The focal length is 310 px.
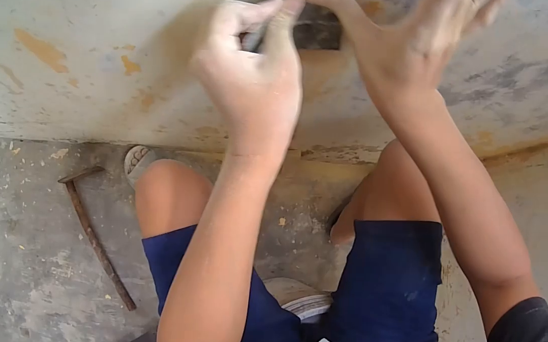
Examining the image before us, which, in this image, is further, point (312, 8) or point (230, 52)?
point (312, 8)

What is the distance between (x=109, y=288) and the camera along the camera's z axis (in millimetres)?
749

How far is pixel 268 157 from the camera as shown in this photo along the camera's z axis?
0.245m

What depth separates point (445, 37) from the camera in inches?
7.01

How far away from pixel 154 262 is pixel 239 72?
0.234 meters

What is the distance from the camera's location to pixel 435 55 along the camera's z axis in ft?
0.630

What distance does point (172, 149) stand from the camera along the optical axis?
0.840 meters

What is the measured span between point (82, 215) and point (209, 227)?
2.133 feet

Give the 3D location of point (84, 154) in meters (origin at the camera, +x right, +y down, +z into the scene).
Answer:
(-0.553, -0.053, 0.784)

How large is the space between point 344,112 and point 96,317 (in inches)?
33.69

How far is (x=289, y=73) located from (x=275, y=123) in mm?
40

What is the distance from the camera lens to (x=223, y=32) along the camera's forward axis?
206 millimetres

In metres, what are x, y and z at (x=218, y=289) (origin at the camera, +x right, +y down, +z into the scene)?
(-0.050, 0.103, 0.256)

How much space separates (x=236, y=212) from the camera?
0.825 ft

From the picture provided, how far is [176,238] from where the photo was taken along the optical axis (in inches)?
12.11

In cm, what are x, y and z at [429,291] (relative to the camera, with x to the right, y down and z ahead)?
(22.7, 17.6, 39.1)

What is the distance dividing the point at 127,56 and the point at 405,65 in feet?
1.046

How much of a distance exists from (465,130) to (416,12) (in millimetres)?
435

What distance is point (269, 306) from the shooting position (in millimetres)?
412
